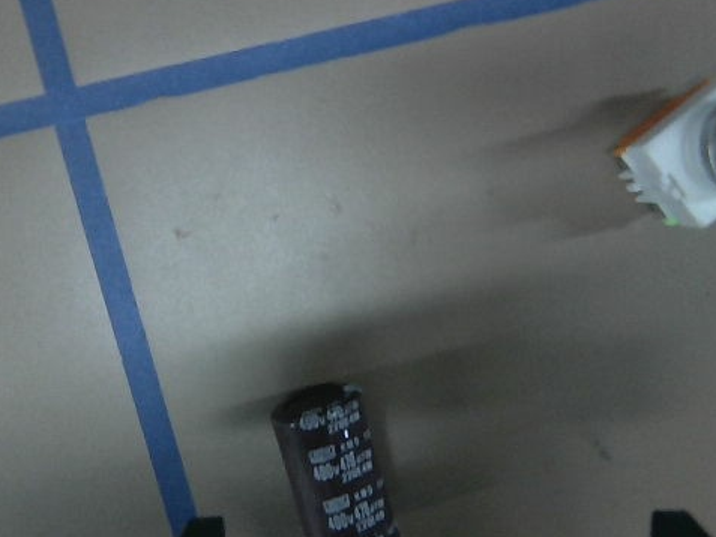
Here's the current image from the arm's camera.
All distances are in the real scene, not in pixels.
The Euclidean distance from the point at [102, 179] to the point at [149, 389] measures 3 in.
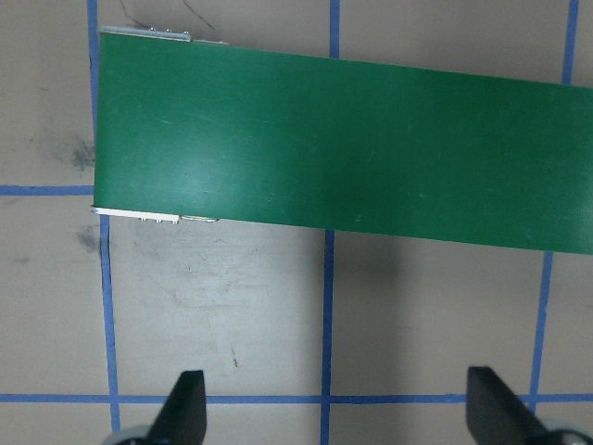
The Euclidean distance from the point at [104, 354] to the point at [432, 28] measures 20 in.
